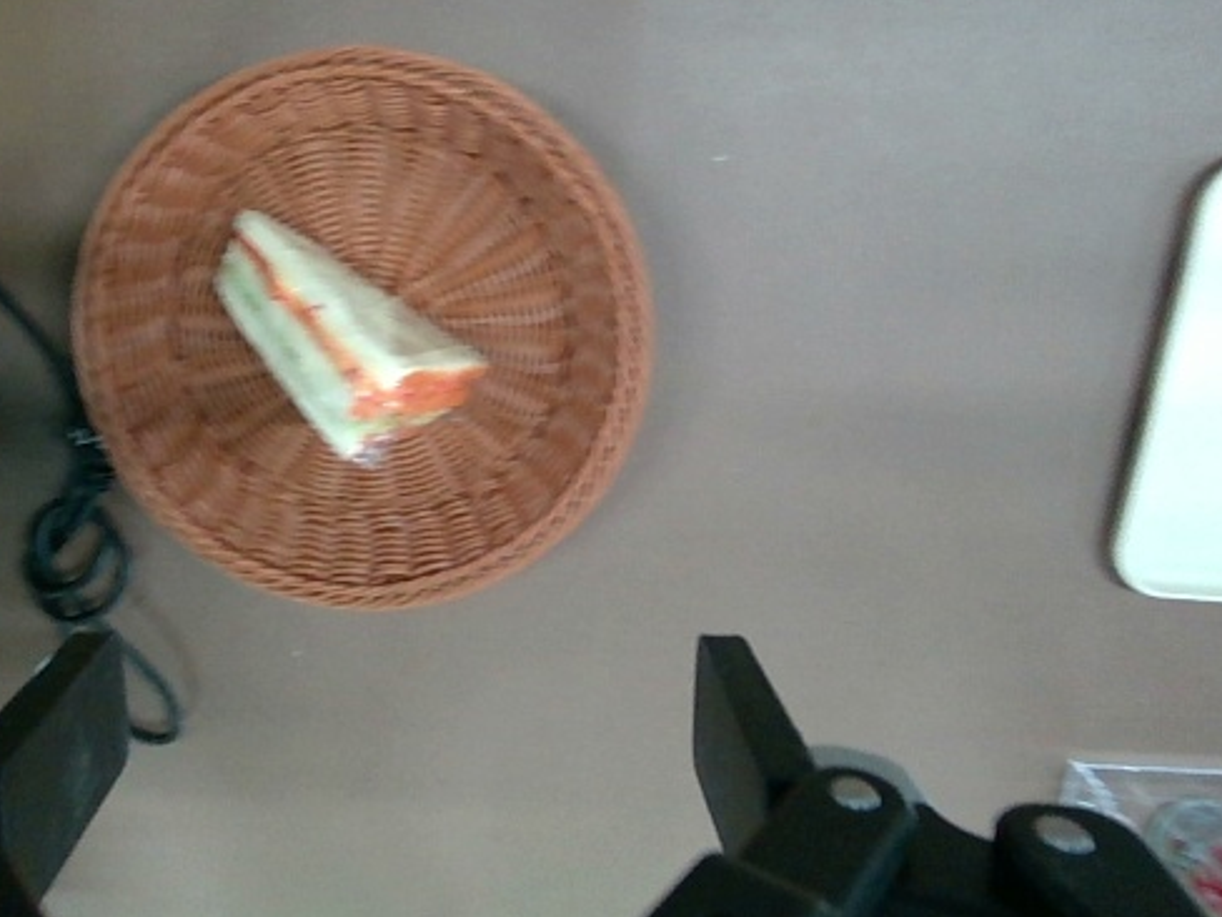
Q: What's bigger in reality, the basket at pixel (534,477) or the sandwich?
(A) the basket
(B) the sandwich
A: (A) the basket
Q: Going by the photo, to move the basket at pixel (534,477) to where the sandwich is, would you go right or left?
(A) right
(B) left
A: (B) left
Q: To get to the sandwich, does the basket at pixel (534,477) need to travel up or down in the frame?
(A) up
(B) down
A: (A) up
